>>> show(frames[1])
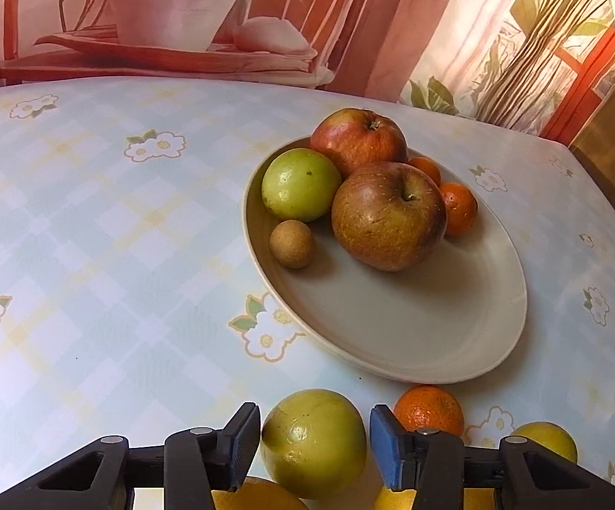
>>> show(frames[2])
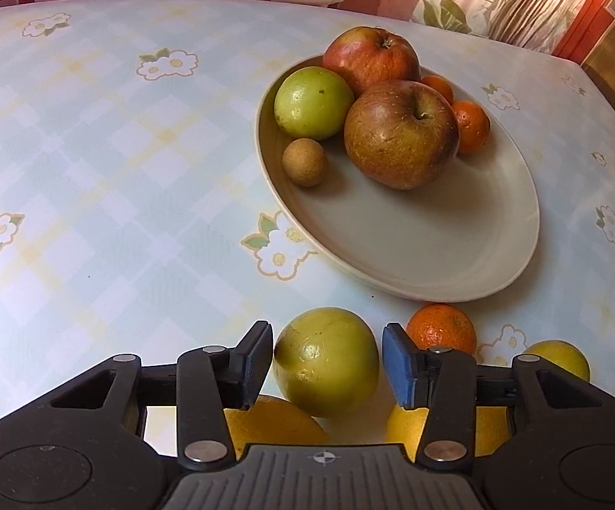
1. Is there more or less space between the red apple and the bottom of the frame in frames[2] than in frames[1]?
more
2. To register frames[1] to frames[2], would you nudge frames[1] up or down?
up
